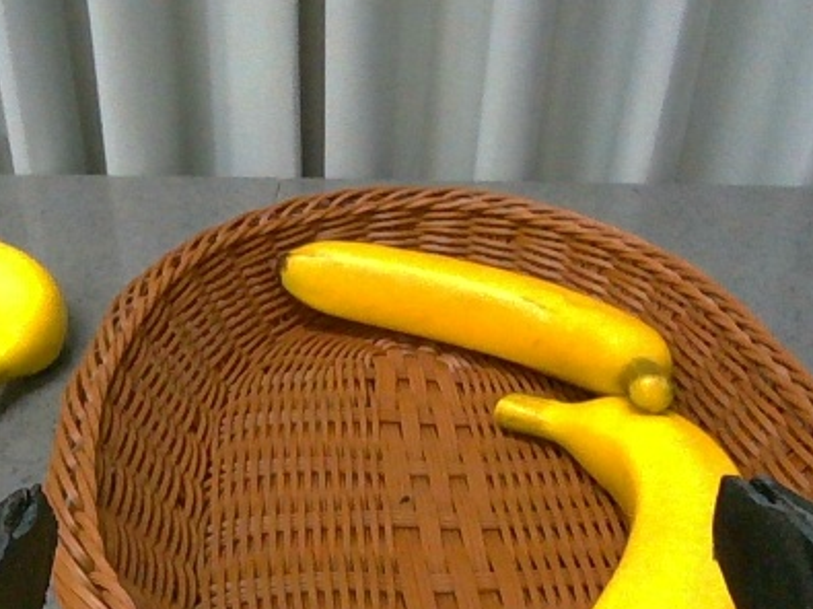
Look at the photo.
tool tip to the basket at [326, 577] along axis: 0.12 m
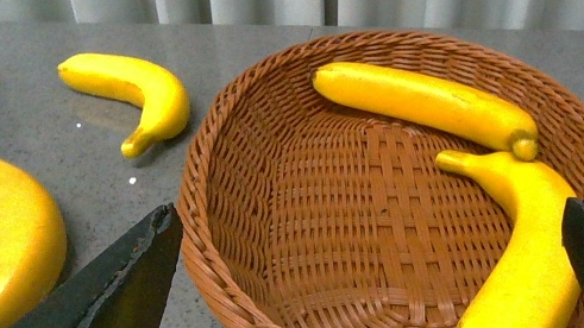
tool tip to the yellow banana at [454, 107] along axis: 0.23 m
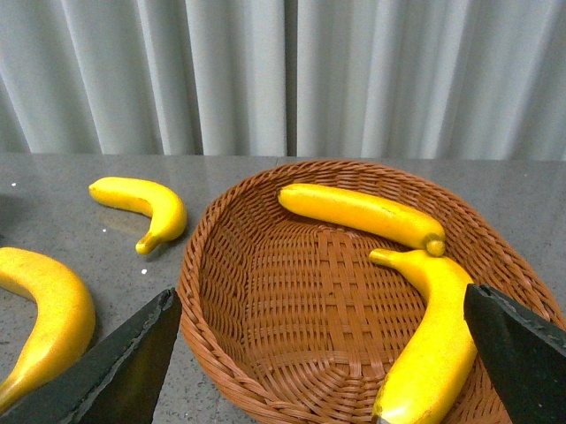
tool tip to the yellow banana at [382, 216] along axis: 0.23 m
